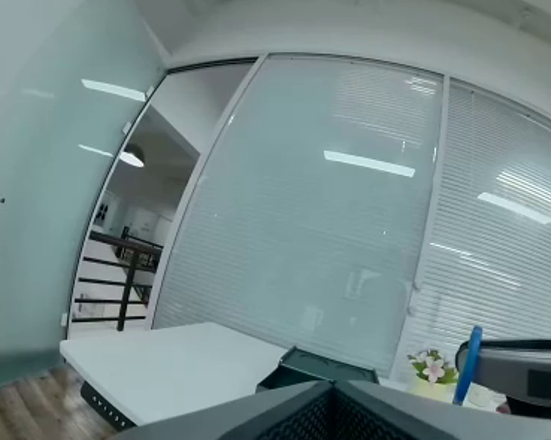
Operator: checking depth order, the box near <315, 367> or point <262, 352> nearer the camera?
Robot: the box near <315, 367>
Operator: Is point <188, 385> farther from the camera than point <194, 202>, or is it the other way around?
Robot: point <194, 202>
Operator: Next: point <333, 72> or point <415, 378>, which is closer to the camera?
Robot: point <415, 378>
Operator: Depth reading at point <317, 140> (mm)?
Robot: 1103 mm
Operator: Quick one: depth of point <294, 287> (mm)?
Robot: 896 mm
